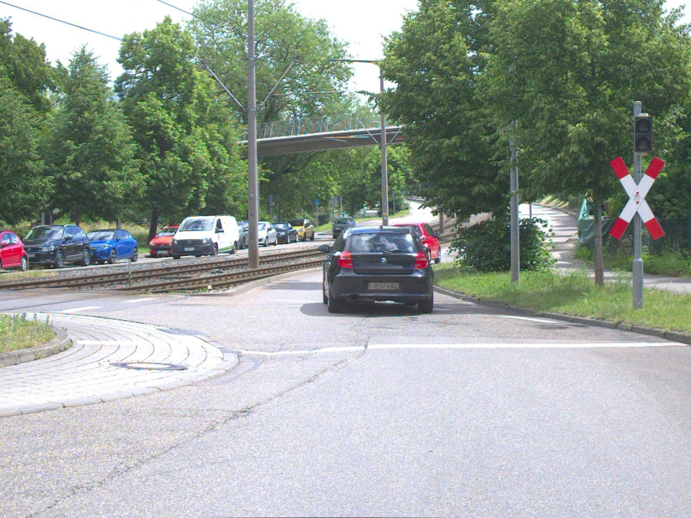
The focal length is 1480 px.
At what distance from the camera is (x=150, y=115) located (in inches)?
3018

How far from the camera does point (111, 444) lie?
1010cm

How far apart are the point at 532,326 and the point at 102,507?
14404 mm

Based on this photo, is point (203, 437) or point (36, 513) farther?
point (203, 437)

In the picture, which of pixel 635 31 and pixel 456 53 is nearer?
pixel 635 31

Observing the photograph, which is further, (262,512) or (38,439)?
(38,439)

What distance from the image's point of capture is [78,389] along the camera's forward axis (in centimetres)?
1301

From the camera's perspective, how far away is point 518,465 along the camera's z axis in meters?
9.59

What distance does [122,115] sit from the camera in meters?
68.1

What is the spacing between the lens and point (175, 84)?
256ft

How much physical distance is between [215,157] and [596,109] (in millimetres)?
53769

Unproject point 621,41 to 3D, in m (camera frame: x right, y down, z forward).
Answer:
(4.93, -3.87, 26.53)

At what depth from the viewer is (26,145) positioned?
58.6 m

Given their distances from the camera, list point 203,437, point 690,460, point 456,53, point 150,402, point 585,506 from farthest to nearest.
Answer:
point 456,53 → point 150,402 → point 203,437 → point 690,460 → point 585,506

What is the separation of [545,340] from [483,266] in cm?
1647

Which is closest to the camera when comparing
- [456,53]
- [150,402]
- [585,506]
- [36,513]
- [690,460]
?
[36,513]

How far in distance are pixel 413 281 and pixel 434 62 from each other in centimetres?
1345

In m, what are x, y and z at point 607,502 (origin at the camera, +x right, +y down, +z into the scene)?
(1.48, 1.36, 8.37)

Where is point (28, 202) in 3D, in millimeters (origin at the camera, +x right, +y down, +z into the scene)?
(-12967, -2300, 60284)

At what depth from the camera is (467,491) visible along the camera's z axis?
8595 mm

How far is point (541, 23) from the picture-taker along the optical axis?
25.6m

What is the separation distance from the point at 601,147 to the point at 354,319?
18.6ft

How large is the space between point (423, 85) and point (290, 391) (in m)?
22.3
